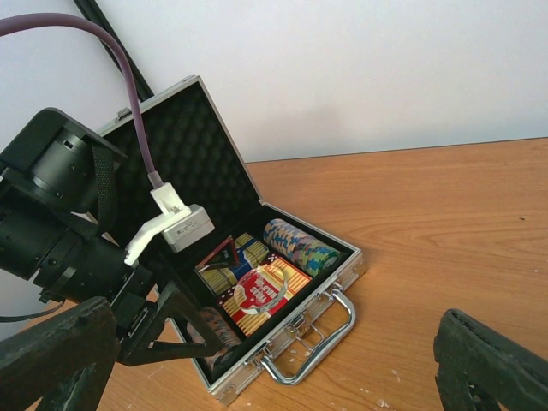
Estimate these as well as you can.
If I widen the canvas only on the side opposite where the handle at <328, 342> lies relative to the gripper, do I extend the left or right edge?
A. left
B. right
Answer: A. left
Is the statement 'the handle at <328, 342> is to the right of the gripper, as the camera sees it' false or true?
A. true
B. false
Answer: A. true
